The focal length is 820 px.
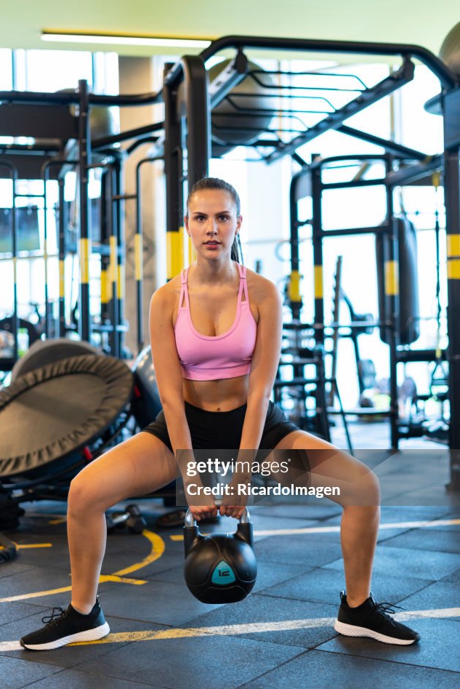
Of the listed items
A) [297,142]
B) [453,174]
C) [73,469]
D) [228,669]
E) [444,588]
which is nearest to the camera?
[228,669]

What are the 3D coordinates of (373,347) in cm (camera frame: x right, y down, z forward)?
(165, 3, 949)

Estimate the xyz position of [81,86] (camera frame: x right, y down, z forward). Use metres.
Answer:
(-0.95, -1.64, 5.26)

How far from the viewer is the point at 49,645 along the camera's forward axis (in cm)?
217

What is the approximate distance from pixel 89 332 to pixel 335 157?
2.18m

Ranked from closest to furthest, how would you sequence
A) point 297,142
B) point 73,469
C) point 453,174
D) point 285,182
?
1. point 73,469
2. point 453,174
3. point 297,142
4. point 285,182

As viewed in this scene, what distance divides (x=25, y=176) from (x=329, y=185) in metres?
3.55

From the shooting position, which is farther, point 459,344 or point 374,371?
point 374,371

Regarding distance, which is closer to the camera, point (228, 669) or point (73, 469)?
point (228, 669)

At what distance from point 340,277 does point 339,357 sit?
1806 millimetres

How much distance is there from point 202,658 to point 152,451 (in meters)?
0.54

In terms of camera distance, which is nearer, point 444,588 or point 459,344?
point 444,588

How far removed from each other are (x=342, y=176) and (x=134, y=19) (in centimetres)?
366

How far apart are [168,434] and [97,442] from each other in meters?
2.40

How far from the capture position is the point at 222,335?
2.16 metres

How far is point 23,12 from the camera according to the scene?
6.82 m

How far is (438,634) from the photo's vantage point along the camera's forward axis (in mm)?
2230

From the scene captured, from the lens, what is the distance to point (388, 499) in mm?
4331

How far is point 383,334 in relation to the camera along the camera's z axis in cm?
625

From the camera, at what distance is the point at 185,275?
7.41 feet

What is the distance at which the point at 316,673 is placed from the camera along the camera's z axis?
6.44 ft

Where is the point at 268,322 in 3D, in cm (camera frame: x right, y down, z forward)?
(10, -6, 220)

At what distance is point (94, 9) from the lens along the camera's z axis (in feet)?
22.3
